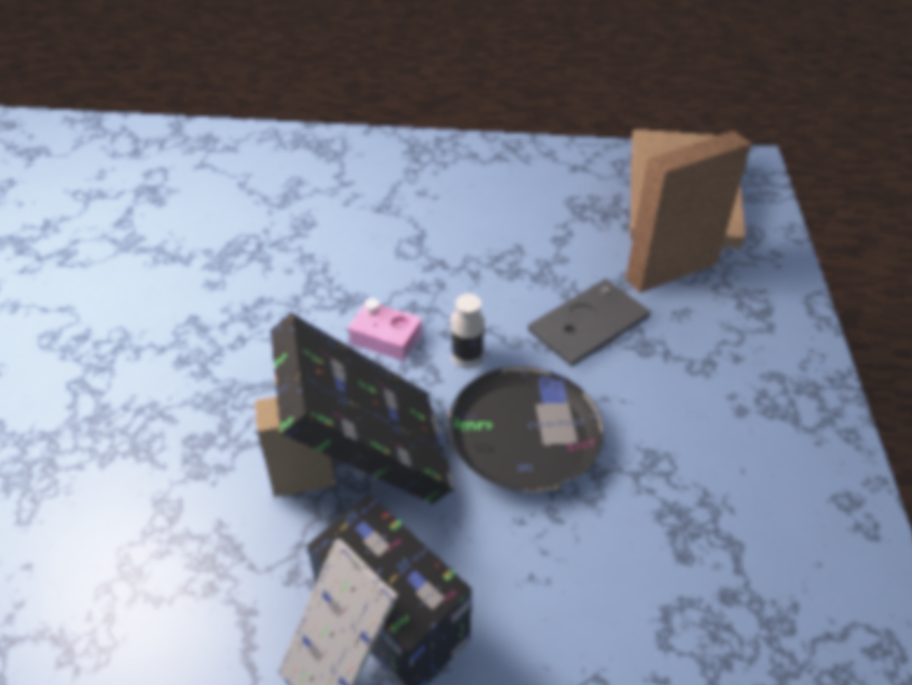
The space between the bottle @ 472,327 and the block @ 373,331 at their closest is 5.0 cm.
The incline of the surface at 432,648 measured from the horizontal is 90 deg.
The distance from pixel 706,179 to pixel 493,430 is 42.5 cm.
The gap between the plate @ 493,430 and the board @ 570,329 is 4.0 cm.
